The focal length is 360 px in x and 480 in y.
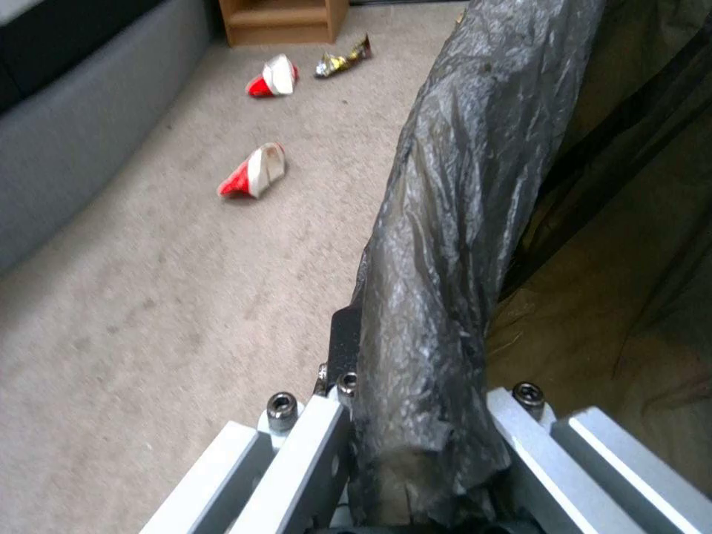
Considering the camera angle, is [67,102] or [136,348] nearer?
[136,348]

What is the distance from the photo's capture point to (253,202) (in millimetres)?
747

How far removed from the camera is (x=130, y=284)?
24.57 inches

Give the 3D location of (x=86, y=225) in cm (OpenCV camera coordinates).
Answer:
(-53.0, -7.0, 71.2)

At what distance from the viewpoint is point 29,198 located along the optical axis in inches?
24.99

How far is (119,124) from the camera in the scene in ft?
2.576

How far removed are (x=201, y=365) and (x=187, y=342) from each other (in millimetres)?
44

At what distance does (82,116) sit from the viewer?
698 mm

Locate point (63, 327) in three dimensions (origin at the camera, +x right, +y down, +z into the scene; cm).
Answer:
(-46.7, 6.6, 57.8)

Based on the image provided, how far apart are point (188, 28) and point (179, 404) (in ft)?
2.844

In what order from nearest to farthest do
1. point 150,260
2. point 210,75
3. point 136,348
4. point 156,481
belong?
point 156,481
point 136,348
point 150,260
point 210,75

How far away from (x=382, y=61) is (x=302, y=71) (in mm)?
242

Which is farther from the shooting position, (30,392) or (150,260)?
(150,260)

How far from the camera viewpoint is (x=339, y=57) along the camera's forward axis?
108.4 centimetres

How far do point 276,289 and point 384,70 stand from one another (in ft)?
2.255

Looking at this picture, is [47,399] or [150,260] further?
[150,260]

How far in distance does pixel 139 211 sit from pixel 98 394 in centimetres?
32.2

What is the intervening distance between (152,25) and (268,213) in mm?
500

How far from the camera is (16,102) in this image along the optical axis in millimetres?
603

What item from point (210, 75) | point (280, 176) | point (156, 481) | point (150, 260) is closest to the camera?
point (156, 481)

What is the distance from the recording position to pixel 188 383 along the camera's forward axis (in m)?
0.522

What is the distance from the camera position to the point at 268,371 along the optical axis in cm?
53.1

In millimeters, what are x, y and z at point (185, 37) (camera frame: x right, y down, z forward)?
(-474, -490, 1005)
